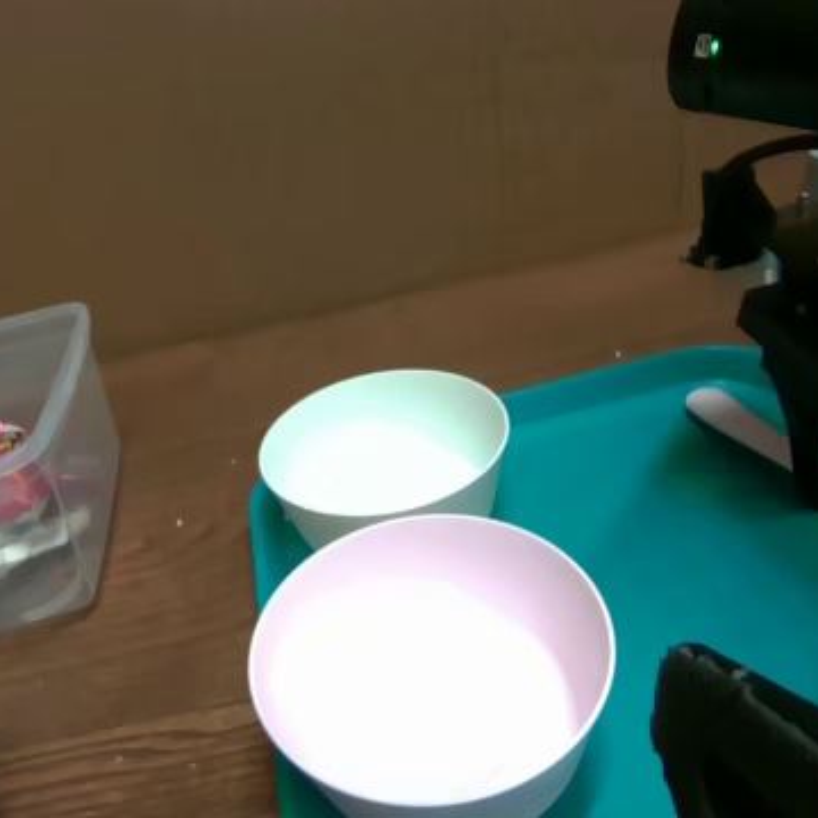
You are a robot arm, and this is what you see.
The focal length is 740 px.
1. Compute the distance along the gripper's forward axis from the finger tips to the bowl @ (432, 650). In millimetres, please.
~141 millimetres.
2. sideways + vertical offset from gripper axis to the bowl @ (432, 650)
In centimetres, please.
4.8 centimetres right, then 13.3 centimetres down.
